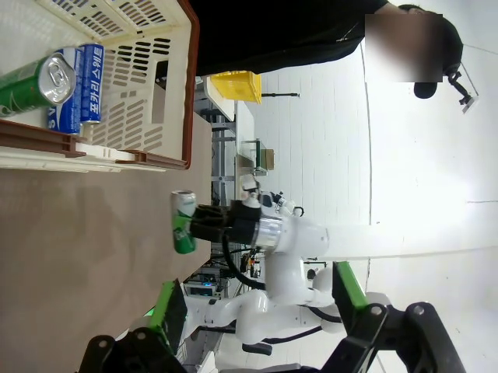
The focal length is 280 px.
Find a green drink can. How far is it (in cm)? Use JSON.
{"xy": [184, 201], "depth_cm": 56.4}
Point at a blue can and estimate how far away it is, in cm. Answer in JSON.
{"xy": [92, 50], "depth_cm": 35.5}
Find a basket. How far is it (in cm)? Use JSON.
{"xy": [241, 85], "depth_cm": 118.8}
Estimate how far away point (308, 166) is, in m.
4.497
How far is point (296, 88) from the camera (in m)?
4.508
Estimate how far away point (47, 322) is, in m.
0.319
